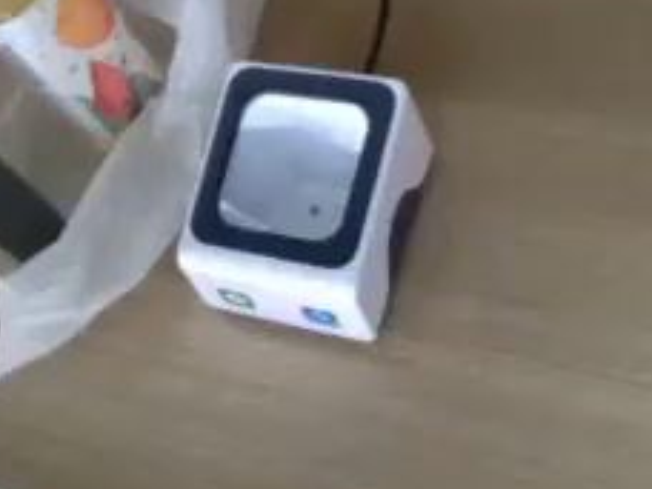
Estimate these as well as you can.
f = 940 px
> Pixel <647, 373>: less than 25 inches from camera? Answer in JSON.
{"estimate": true}
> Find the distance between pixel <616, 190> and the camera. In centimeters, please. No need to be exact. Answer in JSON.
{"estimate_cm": 45}
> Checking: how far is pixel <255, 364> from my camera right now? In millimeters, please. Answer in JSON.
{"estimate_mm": 457}
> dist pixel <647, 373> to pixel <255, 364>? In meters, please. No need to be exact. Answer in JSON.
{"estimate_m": 0.18}
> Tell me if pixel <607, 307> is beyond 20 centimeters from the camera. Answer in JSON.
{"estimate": true}
